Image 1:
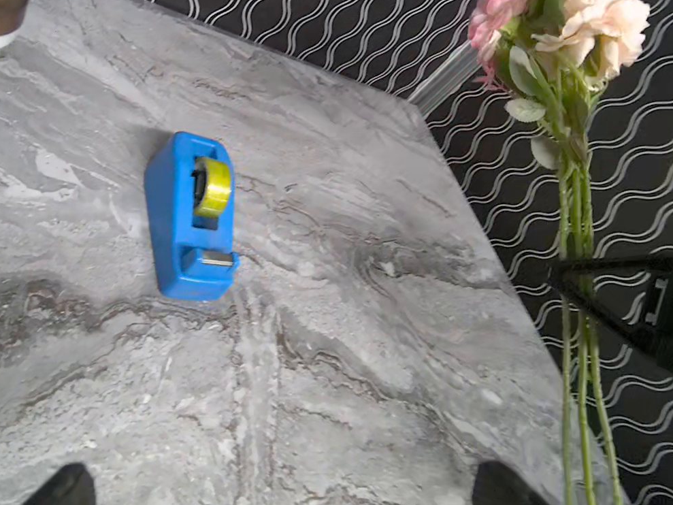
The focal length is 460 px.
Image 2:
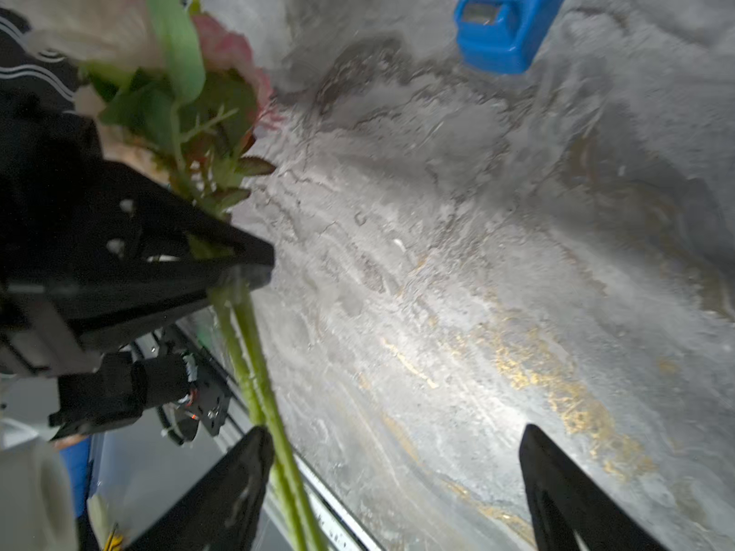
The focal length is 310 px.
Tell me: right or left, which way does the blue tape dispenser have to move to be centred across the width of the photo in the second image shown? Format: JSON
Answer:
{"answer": "left"}
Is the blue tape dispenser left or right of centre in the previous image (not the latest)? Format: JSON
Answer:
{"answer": "left"}
